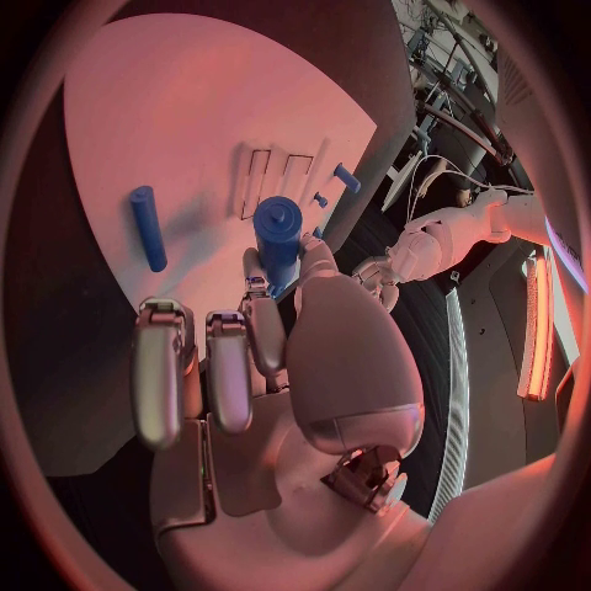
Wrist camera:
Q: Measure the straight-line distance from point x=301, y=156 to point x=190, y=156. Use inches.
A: 3.8 in
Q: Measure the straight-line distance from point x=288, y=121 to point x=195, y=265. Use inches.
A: 5.6 in
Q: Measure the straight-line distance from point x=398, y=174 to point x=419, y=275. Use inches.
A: 57.6 in
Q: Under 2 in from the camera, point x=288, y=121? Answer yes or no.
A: no
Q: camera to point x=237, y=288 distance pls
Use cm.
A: 25.7 cm
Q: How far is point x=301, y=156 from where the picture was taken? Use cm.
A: 13.3 cm
